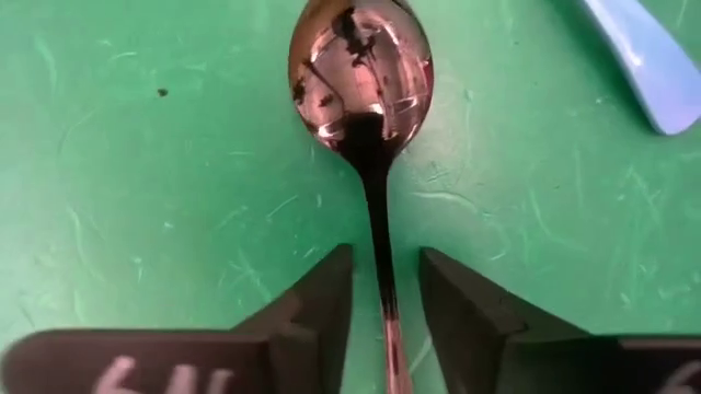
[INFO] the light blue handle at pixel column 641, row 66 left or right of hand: right
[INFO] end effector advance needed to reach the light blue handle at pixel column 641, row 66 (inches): 0.2
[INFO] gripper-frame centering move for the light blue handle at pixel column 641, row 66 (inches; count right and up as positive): [2.6, 2.2]
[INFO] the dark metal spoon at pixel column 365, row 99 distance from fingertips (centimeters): 5.0
